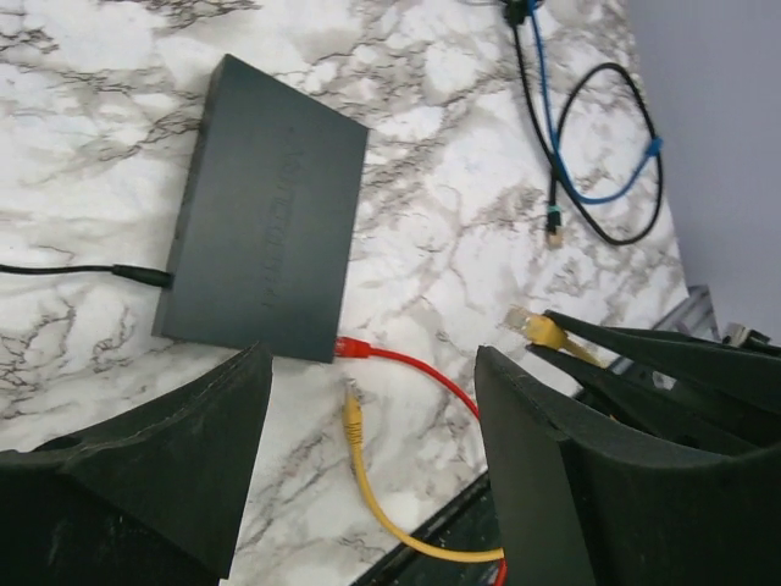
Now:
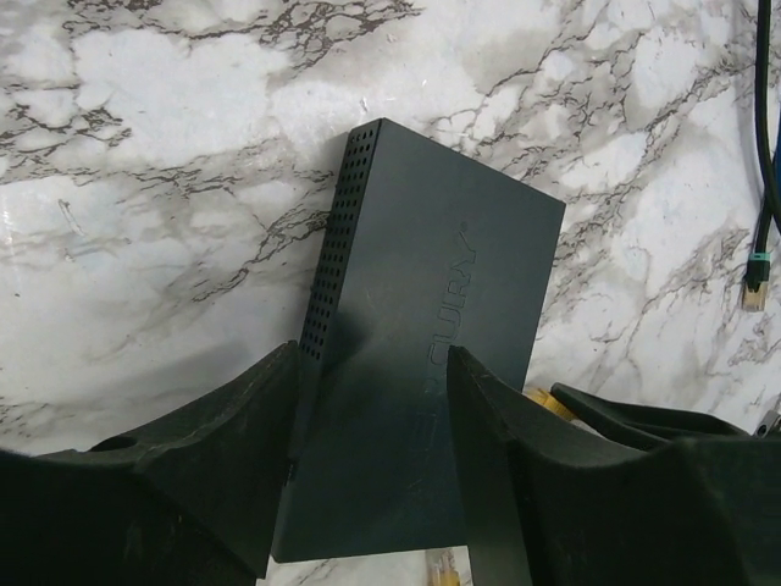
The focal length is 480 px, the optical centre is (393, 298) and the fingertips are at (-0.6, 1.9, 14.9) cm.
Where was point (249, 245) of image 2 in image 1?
[141, 131]
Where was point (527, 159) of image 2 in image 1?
[348, 110]
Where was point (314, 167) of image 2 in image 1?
[187, 90]
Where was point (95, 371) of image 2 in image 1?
[25, 193]
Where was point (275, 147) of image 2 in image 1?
[159, 72]
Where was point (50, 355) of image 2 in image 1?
out of view
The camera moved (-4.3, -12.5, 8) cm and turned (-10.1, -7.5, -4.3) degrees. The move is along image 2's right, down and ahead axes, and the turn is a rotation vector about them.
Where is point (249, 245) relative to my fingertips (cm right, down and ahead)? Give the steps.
Same point in image 1: (141, 131)
Lens distortion: small
Corrected for the turn = (141, 131) rotated by (10.1, 7.5, 4.3) degrees = (216, 25)
Shift in y = 25 - 245 = -220 px
Pixels from centre = 25 - 298 = -273 px
Depth = (focal length * move down - pixels from centre * move ahead) / shift = (480 * (-12.5) - (-273) * 8) / (-220) = (-6000 - (-2184)) / (-220) = -3816 / (-220) = 17.3 cm
Right of the camera = (x - centre x) * depth / focal length = (249 - 393) * 17.3 / 480 = -5.2 cm
Down from the camera = (y - centre y) * depth / focal length = (245 - 298) * 17.3 / 480 = -1.9 cm
From the fingertips = (right, down, depth) - fingertips = (-5.2, -1.9, 17.3) - (-0.6, 1.9, 14.9) = (-4.6, -3.8, 2.4) cm
Between the fingers? no
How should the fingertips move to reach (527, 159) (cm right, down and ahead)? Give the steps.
Same point in image 1: (348, 110)
Lens distortion: small
Corrected for the turn = (348, 110) rotated by (10.1, 7.5, 4.3) degrees = (429, 4)
Shift in y = 4 - 159 = -155 px
Pixels from centre = 4 - 298 = -294 px
Depth = (focal length * move down - pixels from centre * move ahead) / shift = (480 * (-12.5) - (-294) * 8) / (-155) = (-6000 - (-2352)) / (-155) = -3648 / (-155) = 23.5 cm
Right of the camera = (x - centre x) * depth / focal length = (527 - 393) * 23.5 / 480 = 6.6 cm
Down from the camera = (y - centre y) * depth / focal length = (159 - 298) * 23.5 / 480 = -6.8 cm
From the fingertips = (right, down, depth) - fingertips = (6.6, -6.8, 23.5) - (-0.6, 1.9, 14.9) = (7.2, -8.7, 8.6) cm
Between the fingers? no
